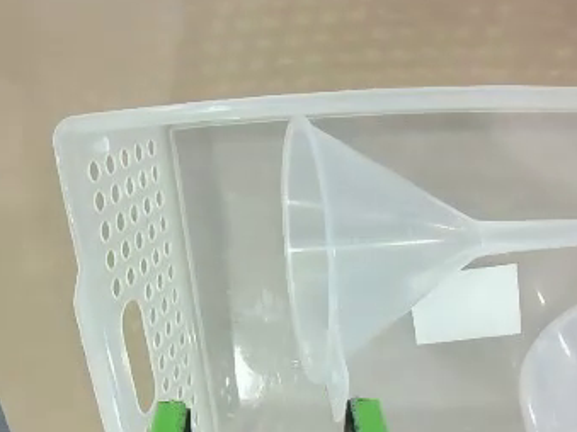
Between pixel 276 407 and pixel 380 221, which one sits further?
pixel 276 407

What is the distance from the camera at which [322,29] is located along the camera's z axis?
25.5 cm

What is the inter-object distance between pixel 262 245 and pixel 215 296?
0.04m

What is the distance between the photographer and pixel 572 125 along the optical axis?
9.65 inches

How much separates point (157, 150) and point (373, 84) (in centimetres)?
10.0

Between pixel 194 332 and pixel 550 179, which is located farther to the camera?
pixel 194 332

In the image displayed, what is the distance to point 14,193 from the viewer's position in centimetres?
30.5

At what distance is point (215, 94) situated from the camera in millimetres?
271

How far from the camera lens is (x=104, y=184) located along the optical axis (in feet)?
0.75

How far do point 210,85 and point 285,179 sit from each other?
0.177ft

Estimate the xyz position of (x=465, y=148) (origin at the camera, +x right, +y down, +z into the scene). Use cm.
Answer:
(7.6, -3.0, 25.8)

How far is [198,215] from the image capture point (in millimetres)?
289

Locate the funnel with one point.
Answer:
(377,262)

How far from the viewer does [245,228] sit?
0.940 feet

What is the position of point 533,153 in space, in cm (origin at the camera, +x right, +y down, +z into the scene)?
(10.6, -2.8, 25.3)

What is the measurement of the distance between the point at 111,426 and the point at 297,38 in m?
0.18

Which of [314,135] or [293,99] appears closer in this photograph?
[293,99]

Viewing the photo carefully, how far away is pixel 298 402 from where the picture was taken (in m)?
0.31
